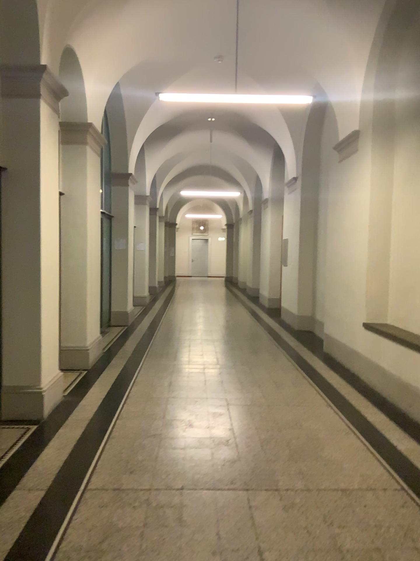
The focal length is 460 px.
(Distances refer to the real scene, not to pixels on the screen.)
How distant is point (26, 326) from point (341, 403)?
3031mm

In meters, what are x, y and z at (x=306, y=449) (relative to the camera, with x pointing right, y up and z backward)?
(0.73, -1.31, -3.49)

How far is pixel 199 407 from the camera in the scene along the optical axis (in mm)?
4316

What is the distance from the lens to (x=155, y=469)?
10.3 ft

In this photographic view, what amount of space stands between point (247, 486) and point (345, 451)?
0.95m

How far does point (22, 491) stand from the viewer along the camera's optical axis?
2807 mm

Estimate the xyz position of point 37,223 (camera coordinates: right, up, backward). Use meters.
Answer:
(-1.51, 0.45, -4.09)

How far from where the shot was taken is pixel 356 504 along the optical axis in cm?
275

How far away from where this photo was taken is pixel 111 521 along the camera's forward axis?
253 centimetres

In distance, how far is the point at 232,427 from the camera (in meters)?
3.87

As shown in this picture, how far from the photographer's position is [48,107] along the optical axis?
13.5ft

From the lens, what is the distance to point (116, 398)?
453cm

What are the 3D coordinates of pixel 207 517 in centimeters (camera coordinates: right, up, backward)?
(-1, -135, -259)

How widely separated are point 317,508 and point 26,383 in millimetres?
2715

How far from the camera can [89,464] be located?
317 cm

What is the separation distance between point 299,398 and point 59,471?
96.3 inches

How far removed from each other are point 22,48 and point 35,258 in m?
1.79
